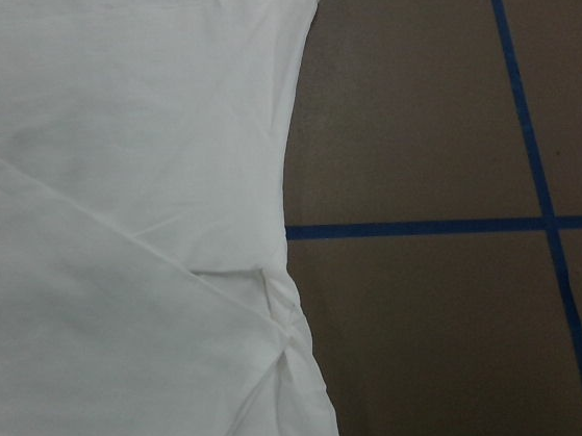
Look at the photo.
Tell me how far into the scene pixel x=317, y=25 sits, measured from the camera. In centimetres, please.

38.5 centimetres.

What's the depth of pixel x=143, y=122 in this frame, in centimetres?

33.5 centimetres.

What is the true 3D distance from pixel x=452, y=160 to pixel x=131, y=179, in centimetres?

23.2 centimetres.

